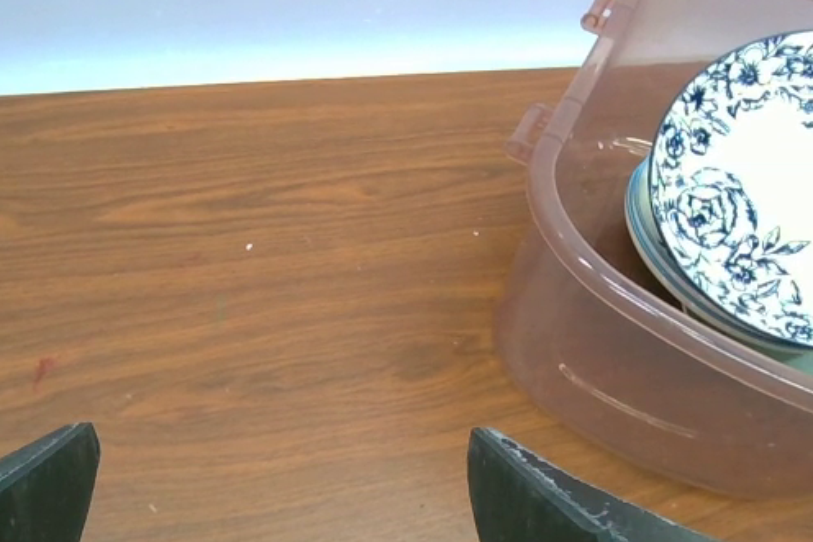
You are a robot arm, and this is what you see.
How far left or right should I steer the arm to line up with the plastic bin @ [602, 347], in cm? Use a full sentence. Seen from the wrist camera, the plastic bin @ [602, 347] is offset from the fingertips by 17.5cm to the right.
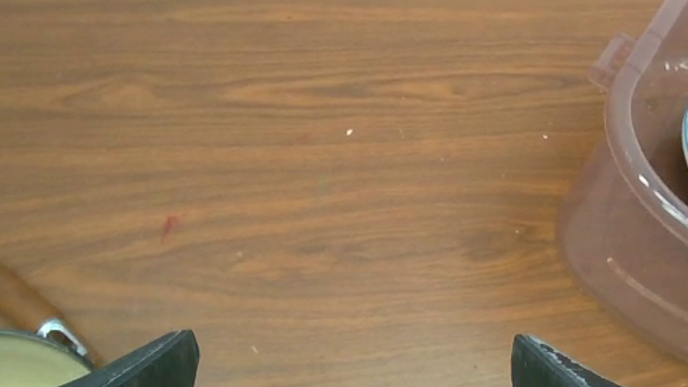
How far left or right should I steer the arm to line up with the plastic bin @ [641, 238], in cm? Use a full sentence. Seen from the wrist camera, the plastic bin @ [641, 238] is offset from the fingertips by 18.4cm to the right.
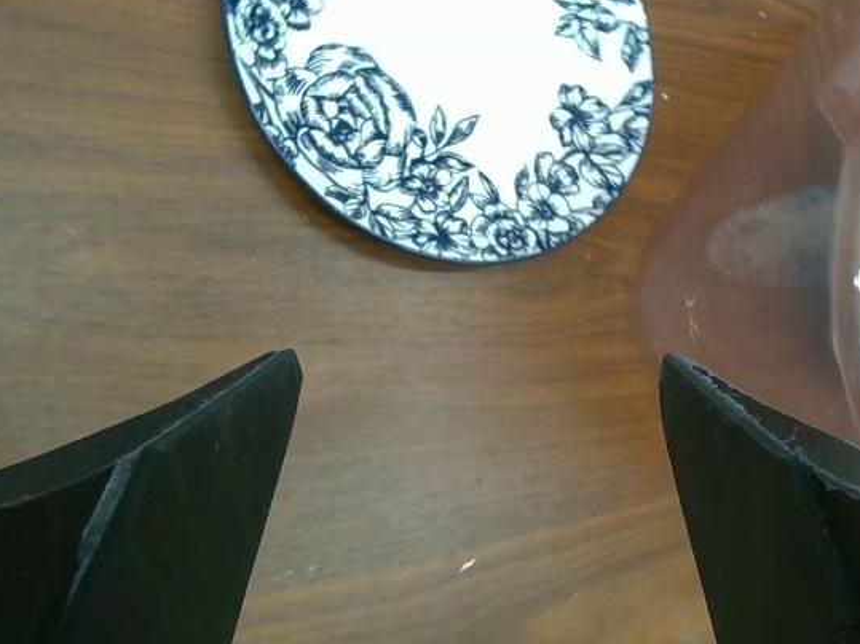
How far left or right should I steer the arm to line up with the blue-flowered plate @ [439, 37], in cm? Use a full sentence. Seen from the wrist camera, the blue-flowered plate @ [439, 37] is offset from the fingertips by 2.5cm to the left.
